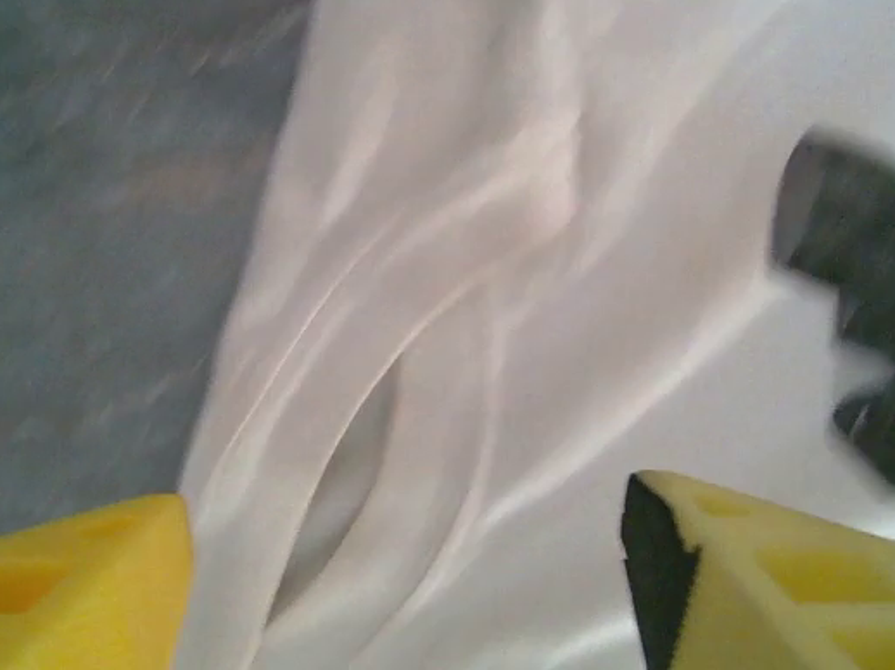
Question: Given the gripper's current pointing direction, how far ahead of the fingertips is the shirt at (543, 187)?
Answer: 9.0 centimetres

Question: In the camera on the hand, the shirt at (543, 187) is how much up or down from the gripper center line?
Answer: 1.4 centimetres up

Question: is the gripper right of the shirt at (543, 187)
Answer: no

